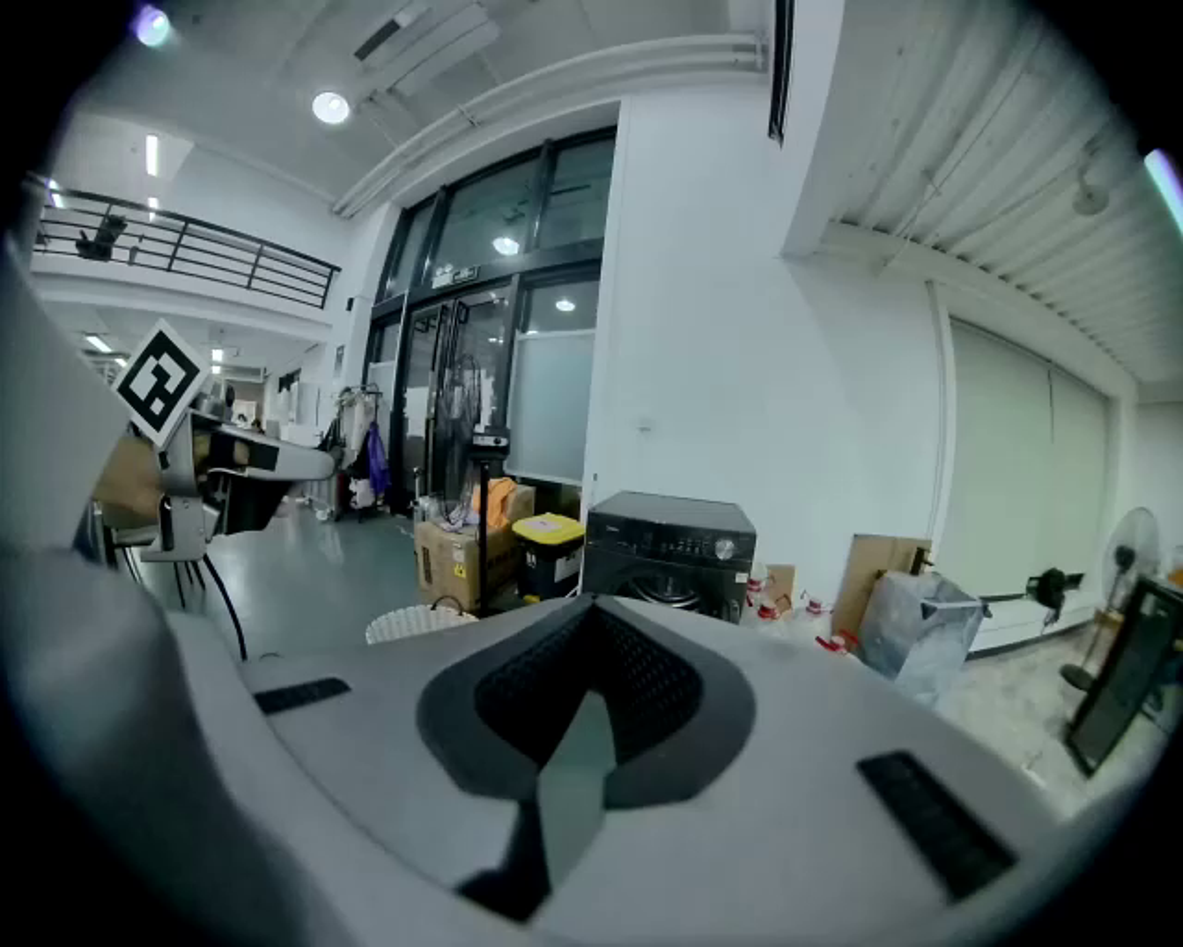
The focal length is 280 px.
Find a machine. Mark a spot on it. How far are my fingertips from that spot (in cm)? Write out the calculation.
Where the fingertips would meet: at (576, 596), depth ~ 10.7 cm
Machine: at (668, 542), depth ~ 89.5 cm
Ahead = object depth - fingertip depth = 89.5 - 10.7 = 78.8 cm
Right of the fingertips ~ 25.3 cm
Down from the fingertips ~ 20.6 cm
Distance = sqrt(ahead**2 + right**2 + down**2) = sqrt(78.8**2 + 25.3**2 + 20.6**2) = 85.3 cm
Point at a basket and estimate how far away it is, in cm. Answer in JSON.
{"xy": [424, 626], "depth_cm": 91.0}
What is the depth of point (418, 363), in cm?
281.5
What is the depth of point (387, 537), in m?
2.355
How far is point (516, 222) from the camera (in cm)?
233.4
